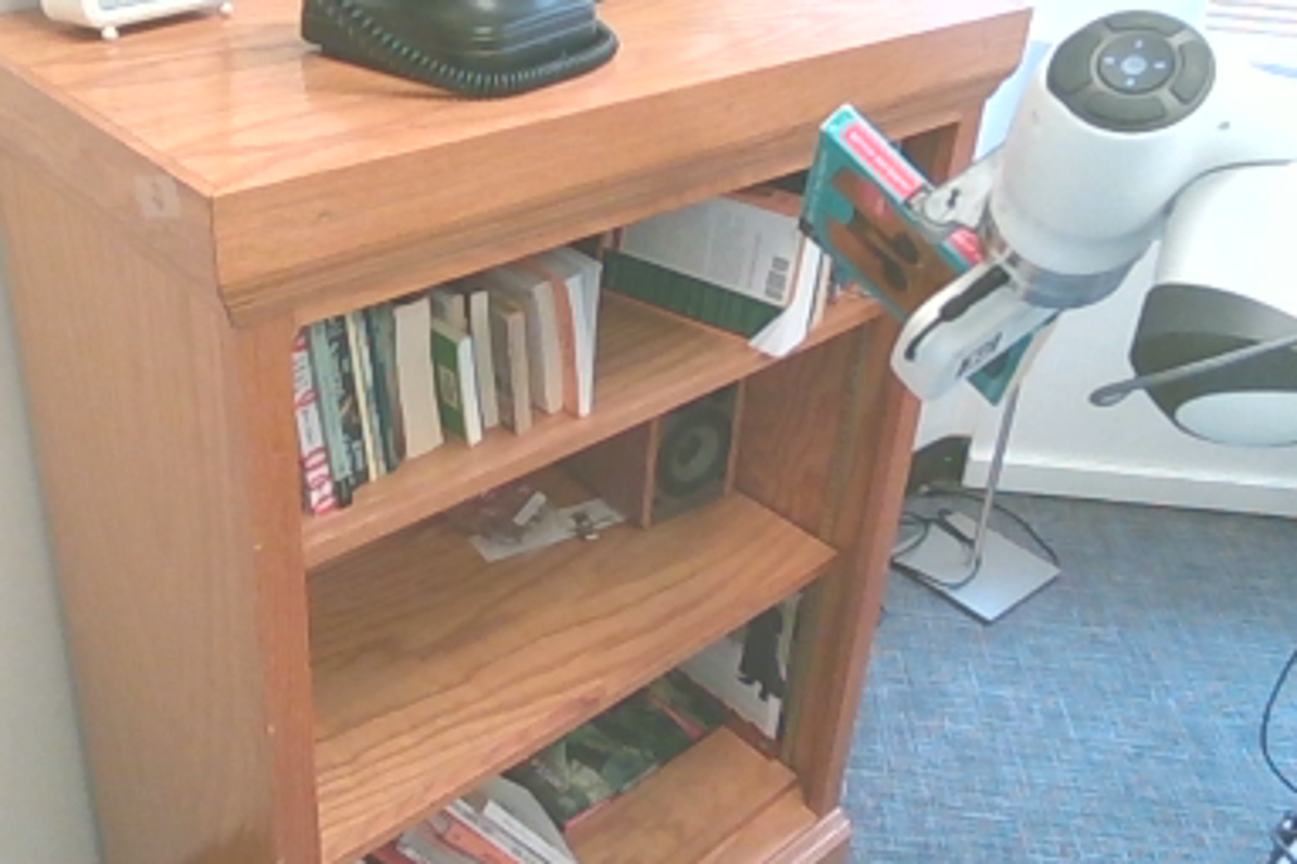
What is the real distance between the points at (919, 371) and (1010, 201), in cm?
12.8
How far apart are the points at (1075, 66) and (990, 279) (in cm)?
15.9
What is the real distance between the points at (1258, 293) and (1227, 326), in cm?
2.1
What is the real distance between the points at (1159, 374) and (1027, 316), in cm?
18.0
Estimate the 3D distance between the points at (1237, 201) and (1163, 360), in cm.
8.1
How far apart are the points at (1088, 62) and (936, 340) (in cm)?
19.5
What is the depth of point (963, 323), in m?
0.764
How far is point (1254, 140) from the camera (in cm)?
61.4
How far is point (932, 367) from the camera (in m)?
0.780
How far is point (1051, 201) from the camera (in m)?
0.664
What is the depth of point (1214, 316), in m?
0.599
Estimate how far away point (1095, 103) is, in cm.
61.2
